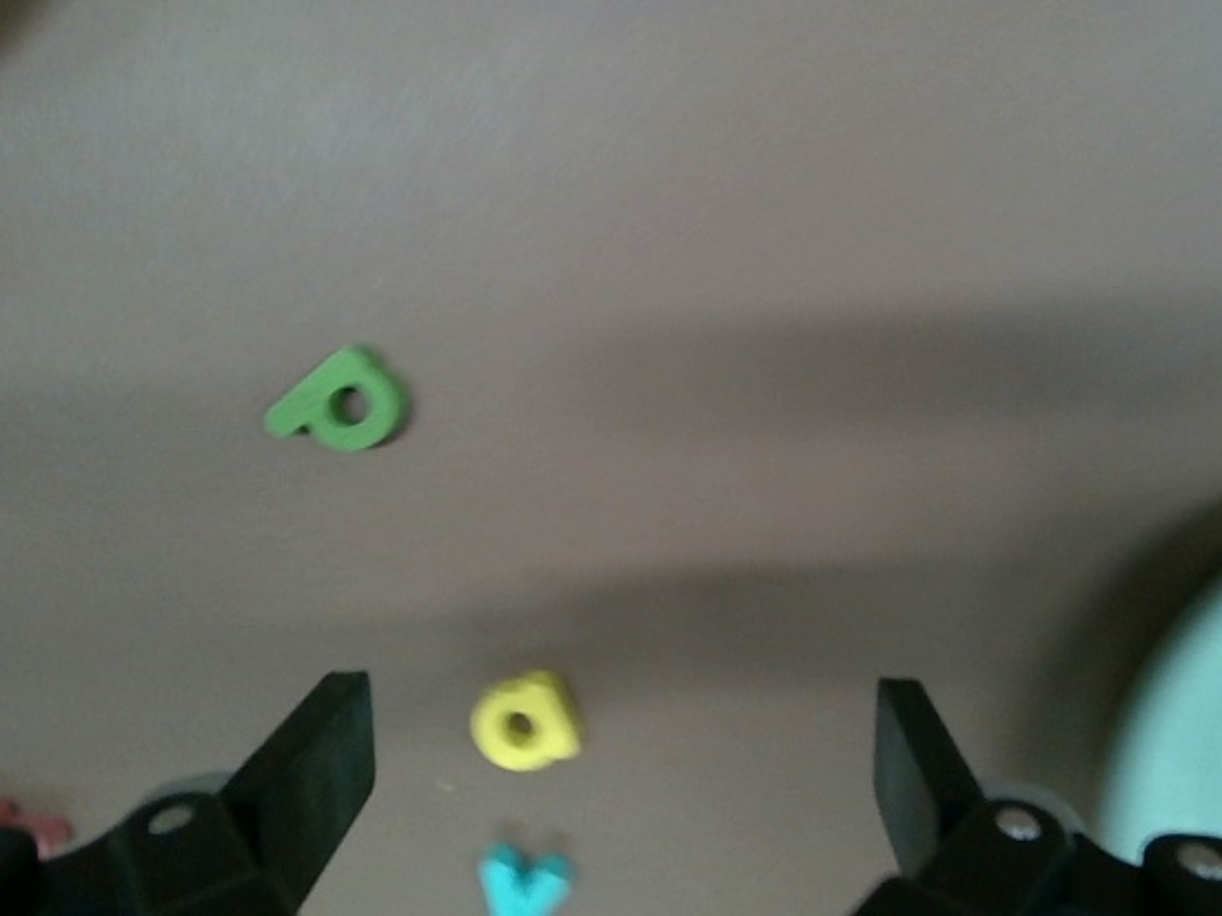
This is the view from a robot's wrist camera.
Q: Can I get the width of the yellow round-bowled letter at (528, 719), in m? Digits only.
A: 0.030
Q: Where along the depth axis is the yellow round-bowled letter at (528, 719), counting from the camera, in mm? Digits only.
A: 246
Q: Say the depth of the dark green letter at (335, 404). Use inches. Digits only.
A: 8.9
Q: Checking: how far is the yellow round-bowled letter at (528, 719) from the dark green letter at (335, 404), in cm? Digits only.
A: 10.4
